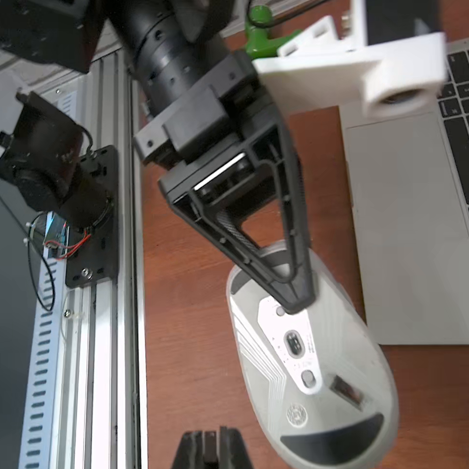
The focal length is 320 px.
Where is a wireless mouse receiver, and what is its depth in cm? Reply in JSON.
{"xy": [319, 383], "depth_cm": 14.5}
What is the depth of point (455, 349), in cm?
25.6
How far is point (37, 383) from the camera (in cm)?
37.6
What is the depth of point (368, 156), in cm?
33.1
